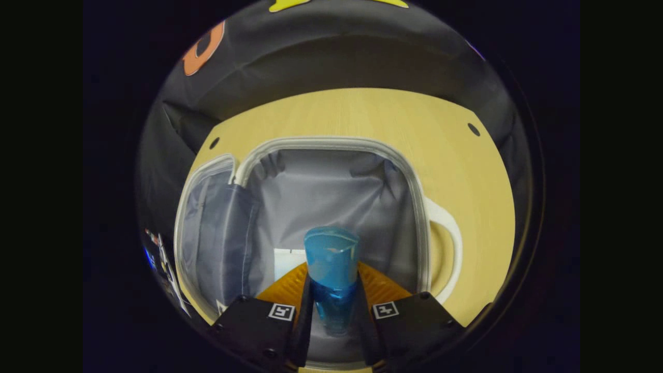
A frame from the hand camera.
The blue translucent tube near (331,258) from the spot at pixel (247,299), distance? Reply in plain English.
Answer: The actual distance between the blue translucent tube near (331,258) and the spot at pixel (247,299) is close to 0.058 m.
What's the distance to the spot at pixel (443,178) from the camera position? Reply in plain English.
Answer: The estimated depth of the spot at pixel (443,178) from the camera is 0.236 m.
quick check: the blue translucent tube near (331,258) or the spot at pixel (247,299) closer to cam? Reply in plain English.
Answer: Checking the blue translucent tube near (331,258) against the spot at pixel (247,299), the one with less depth is the spot at pixel (247,299).
the spot at pixel (405,142) further than 0.4 m from cam
(Y/N)
Answer: N
In this picture, how far from the camera is the spot at pixel (388,293)? Reply in plain English.
Answer: From the lens, the spot at pixel (388,293) is about 0.088 m away.
the depth at the spot at pixel (390,303)? Reply in plain English.
Answer: The camera is separated from the spot at pixel (390,303) by 0.071 m.
Give me the range from the camera to the spot at pixel (402,109). Reply in plain English.
Answer: Relative to the camera, the spot at pixel (402,109) sits at a depth of 0.309 m.
